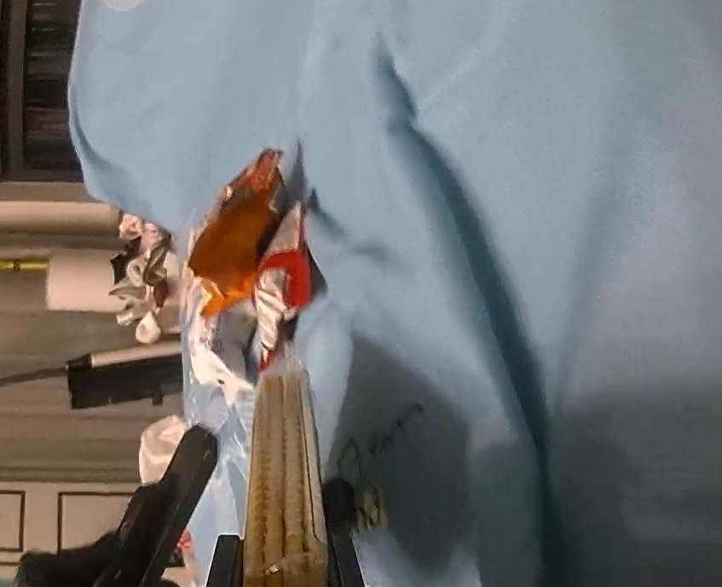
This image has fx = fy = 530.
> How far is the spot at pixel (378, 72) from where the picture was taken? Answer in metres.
That's 0.19 metres.
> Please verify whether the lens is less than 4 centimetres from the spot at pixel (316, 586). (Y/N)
N
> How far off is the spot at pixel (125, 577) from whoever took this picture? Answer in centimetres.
12 centimetres or so.
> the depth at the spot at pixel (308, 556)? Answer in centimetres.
The spot at pixel (308, 556) sits about 9 centimetres away.
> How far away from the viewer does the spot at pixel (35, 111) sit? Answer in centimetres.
Estimated at 112 centimetres.
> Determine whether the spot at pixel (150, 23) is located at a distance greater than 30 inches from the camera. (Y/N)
N
